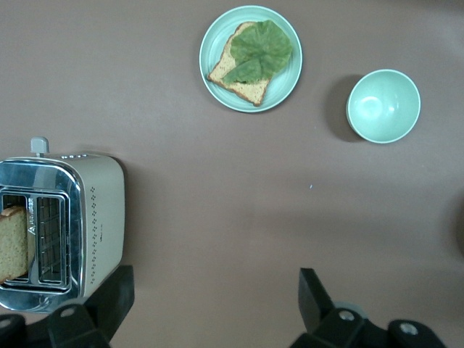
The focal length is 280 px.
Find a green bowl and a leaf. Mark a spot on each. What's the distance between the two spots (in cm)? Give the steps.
Green bowl: pixel (383, 106), depth ≈ 55.4 cm
Leaf: pixel (251, 58), depth ≈ 53.2 cm
Offset across the image ≈ 27.7 cm
Depth offset = 55.4 - 53.2 = 2.2 cm
Straight-line distance = sqrt(offset across the image^2 + depth offset^2) = sqrt(27.7^2 + 2.2^2) = 27.8 cm
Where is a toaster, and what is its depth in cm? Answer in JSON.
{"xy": [66, 225], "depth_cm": 43.5}
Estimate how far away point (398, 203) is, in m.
0.592
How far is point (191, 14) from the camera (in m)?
0.555
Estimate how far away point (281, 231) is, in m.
0.603
